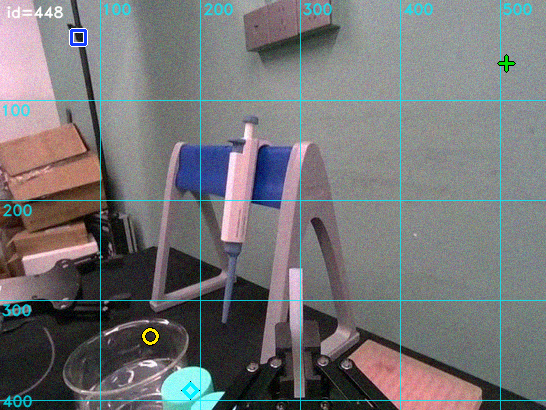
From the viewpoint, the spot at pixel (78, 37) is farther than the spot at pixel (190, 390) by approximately 76 cm.
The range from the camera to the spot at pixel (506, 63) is 52 cm.
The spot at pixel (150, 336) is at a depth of 32 cm.
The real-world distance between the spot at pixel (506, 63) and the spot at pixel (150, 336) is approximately 63 cm.
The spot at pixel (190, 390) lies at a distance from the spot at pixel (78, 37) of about 112 cm.
